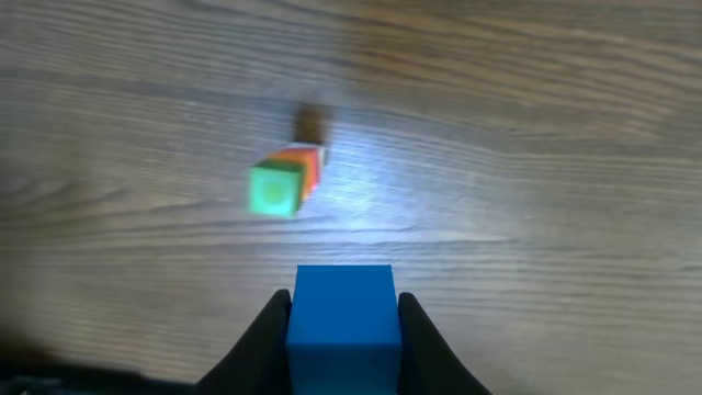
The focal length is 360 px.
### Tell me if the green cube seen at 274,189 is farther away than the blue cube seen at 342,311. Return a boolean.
true

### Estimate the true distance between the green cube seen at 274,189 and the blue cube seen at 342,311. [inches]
4.9 inches

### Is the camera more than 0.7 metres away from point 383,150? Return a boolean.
false

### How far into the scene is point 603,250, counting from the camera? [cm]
30.0 centimetres

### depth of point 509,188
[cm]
28.9 centimetres

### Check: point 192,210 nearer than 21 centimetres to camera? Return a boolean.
false

